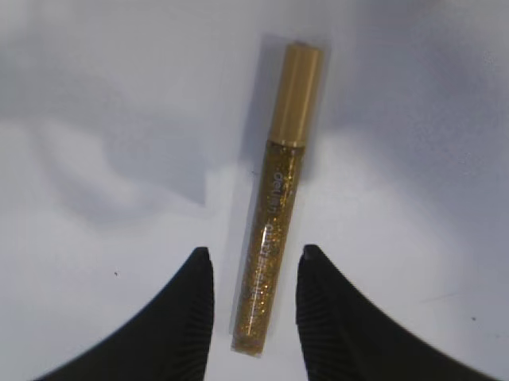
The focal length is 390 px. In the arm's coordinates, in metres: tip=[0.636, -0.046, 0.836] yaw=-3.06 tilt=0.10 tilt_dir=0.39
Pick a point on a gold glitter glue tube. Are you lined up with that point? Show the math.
Gold glitter glue tube: at (285, 148)
Where the gripper would land: (258, 208)
Offset right in the image ≈ 0.009 m
Offset up in the image ≈ 0.024 m
Image right, in the arm's axes = (cos(yaw), sin(yaw)) = (cos(-3.06), sin(-3.06)) = (-0.997, -0.082)
Image up, in the arm's axes = (-sin(yaw), cos(yaw)) = (0.082, -0.997)
Move = offset right · image right + offset up · image up = 0.009 · (-0.997, -0.082) + 0.024 · (0.082, -0.997) = (-0.007, -0.025) m
New position = tip + move = (0.636, -0.046) + (-0.007, -0.025) = (0.629, -0.071) m
Distance to move = √((-0.007)² + (-0.025)²) = 0.026 m
Lined up (within 0.02 m)? 0.026 ≥ 0.02, so no
